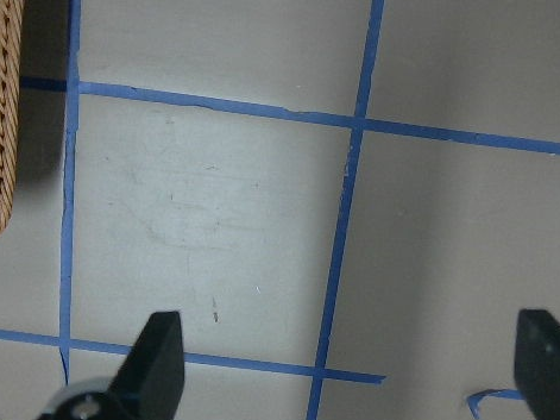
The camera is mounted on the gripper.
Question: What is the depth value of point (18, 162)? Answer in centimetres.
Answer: 48.6cm

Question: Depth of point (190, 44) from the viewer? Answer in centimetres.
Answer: 45.9cm

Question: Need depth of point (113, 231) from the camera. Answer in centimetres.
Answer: 49.4cm

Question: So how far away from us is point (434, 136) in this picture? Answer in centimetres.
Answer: 46.5cm

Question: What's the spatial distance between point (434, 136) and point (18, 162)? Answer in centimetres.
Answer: 36.0cm

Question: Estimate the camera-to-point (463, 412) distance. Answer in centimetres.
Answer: 50.9cm

